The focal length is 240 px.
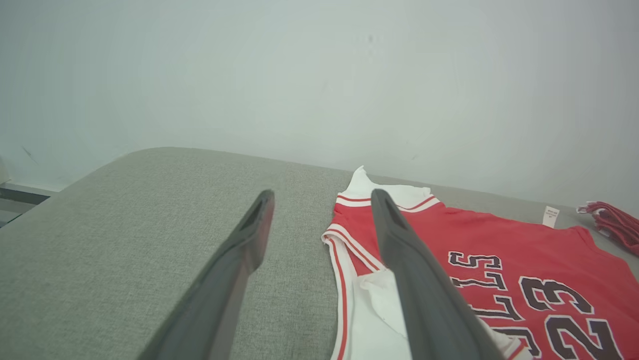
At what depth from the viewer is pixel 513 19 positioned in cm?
49.9

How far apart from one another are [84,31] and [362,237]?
0.733 m

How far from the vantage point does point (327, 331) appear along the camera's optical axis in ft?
0.632

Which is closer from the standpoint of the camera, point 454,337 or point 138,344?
point 454,337

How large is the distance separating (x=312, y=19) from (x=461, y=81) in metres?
0.366

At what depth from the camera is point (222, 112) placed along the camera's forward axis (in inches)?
23.07

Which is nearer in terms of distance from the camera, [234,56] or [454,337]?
[454,337]

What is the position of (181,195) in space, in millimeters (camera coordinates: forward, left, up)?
(315, 182, -8)

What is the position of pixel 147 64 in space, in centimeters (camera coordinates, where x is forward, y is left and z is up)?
(53.4, 39.5, 28.5)

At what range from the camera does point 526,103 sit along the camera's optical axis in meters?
0.581

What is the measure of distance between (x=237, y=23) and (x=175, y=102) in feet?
0.770

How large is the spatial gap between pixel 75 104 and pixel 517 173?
1183 mm

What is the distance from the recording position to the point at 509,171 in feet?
2.183

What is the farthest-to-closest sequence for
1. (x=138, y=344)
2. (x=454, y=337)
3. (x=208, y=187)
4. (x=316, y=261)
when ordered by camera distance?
(x=208, y=187), (x=316, y=261), (x=138, y=344), (x=454, y=337)

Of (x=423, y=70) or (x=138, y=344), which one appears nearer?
(x=138, y=344)

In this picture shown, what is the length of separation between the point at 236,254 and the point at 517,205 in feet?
1.873

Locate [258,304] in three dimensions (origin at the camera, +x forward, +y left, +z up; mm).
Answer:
(202, 52, -97)

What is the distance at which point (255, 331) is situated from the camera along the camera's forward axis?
185 mm

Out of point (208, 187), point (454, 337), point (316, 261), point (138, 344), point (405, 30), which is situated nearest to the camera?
point (454, 337)

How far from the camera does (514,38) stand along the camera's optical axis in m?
0.516

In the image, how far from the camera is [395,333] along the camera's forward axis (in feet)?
0.612

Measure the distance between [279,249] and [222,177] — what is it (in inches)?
6.85

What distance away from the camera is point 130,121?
591 mm
